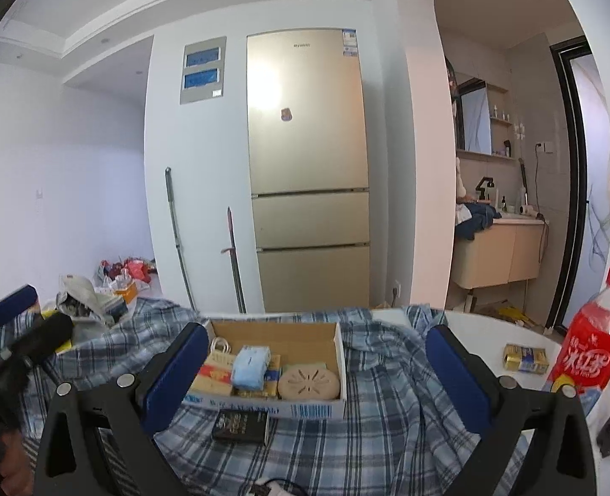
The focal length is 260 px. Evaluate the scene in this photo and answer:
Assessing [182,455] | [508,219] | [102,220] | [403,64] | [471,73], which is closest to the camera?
[182,455]

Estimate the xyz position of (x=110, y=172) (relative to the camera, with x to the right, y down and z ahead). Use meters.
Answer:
(-2.442, -0.938, 2.472)

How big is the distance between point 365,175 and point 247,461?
3.610ft

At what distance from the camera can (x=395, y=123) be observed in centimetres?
133.2

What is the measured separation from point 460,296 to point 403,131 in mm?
1295

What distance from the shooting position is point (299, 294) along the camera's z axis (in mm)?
1240

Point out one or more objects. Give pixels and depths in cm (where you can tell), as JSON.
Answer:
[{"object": "red soda bottle", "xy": [595, 344]}, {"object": "light blue tissue pack", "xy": [250, 365], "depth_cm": 32.1}, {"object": "gold packet", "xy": [525, 359], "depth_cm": 27.4}, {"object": "black wallet", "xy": [241, 426], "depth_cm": 24.6}, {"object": "blue plaid cloth", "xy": [384, 442], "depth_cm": 23.0}, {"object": "round tan disc", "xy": [310, 383], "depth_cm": 31.4}]

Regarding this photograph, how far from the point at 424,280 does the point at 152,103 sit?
2184 mm

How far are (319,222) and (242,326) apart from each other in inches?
30.23

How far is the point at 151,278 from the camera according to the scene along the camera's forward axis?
9.365 ft

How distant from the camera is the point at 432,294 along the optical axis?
1325 millimetres

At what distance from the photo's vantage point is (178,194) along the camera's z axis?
163.9 centimetres

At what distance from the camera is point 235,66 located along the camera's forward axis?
1.406 metres

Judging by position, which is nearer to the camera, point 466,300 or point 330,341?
point 330,341

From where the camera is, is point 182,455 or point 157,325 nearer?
point 182,455

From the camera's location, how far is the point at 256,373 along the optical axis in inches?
12.21

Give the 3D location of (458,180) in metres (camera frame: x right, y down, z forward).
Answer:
(0.818, -0.362, 1.180)

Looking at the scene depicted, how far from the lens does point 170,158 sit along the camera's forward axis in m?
1.575
